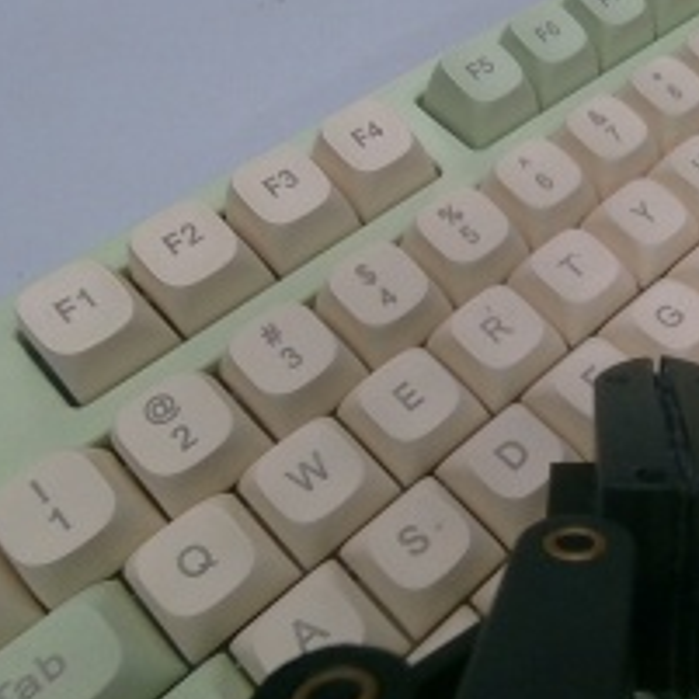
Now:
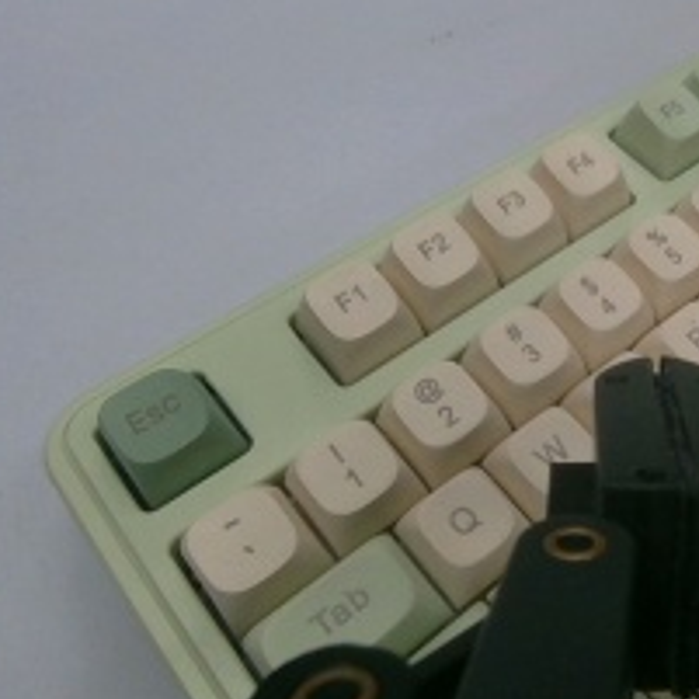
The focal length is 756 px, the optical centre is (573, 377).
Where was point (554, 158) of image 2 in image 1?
[334, 130]
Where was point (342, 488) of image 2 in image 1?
[44, 533]
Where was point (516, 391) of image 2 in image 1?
[272, 402]
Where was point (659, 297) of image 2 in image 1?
[452, 282]
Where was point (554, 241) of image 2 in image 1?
[339, 225]
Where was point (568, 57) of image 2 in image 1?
[409, 18]
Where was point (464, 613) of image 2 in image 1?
[198, 668]
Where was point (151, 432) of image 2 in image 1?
out of view
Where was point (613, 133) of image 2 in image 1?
[421, 100]
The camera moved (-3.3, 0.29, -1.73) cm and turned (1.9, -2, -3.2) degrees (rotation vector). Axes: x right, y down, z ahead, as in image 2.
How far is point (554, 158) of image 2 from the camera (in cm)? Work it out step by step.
In image 1: (334, 130)
Lens distortion: small
Without the rotation = (334, 130) rotated by (-1.9, 2, 3.2) degrees = (378, 148)
Disparity in x = 378 - 554 = -176 px
Pixels from centre = 378 - 573 = -195 px
Depth = (focal length * move right - pixels from centre * move ahead) / disparity = (756 * (-3.3) - (-195) * (-1.73)) / (-176) = (-2494.8 - 337.35) / (-176) = -2832.15 / (-176) = 16.1 cm
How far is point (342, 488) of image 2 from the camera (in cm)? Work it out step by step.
In image 1: (44, 533)
Lens distortion: too large to triangulate
Estimated depth ~ 12.1 cm
